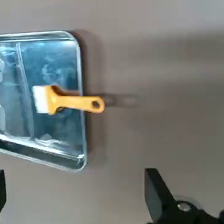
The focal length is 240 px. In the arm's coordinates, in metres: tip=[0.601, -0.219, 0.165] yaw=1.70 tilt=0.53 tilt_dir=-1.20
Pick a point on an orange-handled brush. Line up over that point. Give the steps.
Orange-handled brush: at (68, 102)
Spot straight below the gripper: (148, 103)
Offset right in the picture ≈ -0.105 m
Offset up in the picture ≈ -0.008 m
Picture right, in the arm's axes = (cos(yaw), sin(yaw)) = (cos(1.70), sin(1.70)) = (-0.129, 0.992)
Picture up, in the arm's axes = (-sin(yaw), cos(yaw)) = (-0.992, -0.129)
Move = offset right * picture right + offset up * picture up = -0.105 * (-0.129, 0.992) + (-0.008) * (-0.992, -0.129) = (0.021, -0.103) m
New position = tip + move = (0.601, -0.219) + (0.021, -0.103) = (0.622, -0.322) m
Length of the move = sqrt(0.021^2 + (-0.103)^2) = 0.105 m
Lined up already (within 0.02 m)? 0.105 >= 0.02, so no
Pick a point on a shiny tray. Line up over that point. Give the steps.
Shiny tray: at (10, 123)
Spot straight below the gripper: (148, 103)
Offset right in the picture ≈ -0.249 m
Offset up in the picture ≈ -0.075 m
Picture right, in the arm's axes = (cos(yaw), sin(yaw)) = (cos(1.70), sin(1.70)) = (-0.129, 0.992)
Picture up, in the arm's axes = (-sin(yaw), cos(yaw)) = (-0.992, -0.129)
Move = offset right * picture right + offset up * picture up = -0.249 * (-0.129, 0.992) + (-0.075) * (-0.992, -0.129) = (0.107, -0.237) m
New position = tip + move = (0.601, -0.219) + (0.107, -0.237) = (0.708, -0.456) m
Length of the move = sqrt(0.107^2 + (-0.237)^2) = 0.260 m
Lined up already (within 0.02 m)? 0.260 >= 0.02, so no
